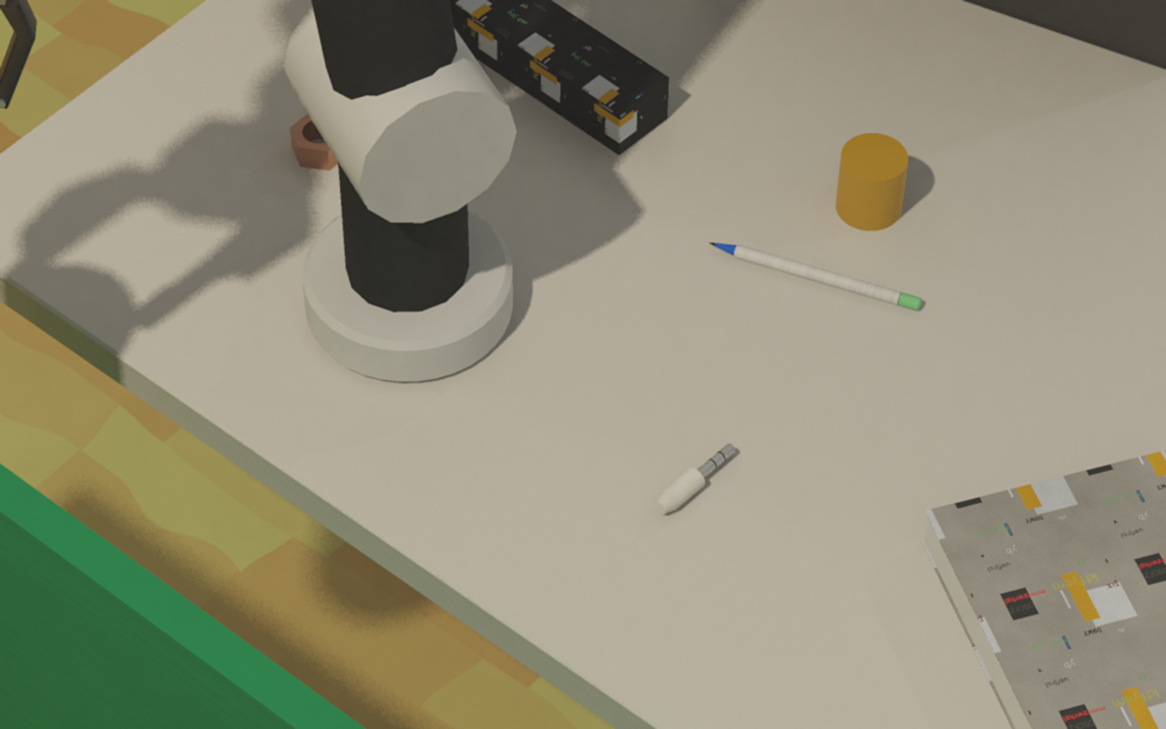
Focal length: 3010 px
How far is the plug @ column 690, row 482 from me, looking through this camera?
168 cm
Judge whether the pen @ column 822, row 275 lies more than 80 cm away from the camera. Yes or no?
yes
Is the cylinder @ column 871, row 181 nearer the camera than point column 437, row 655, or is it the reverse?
the cylinder @ column 871, row 181
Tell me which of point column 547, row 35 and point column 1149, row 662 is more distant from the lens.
point column 547, row 35
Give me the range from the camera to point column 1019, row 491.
166 cm
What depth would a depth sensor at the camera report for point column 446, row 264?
171 cm
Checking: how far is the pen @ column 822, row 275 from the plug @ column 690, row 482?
18 cm
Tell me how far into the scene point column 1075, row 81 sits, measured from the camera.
191 cm
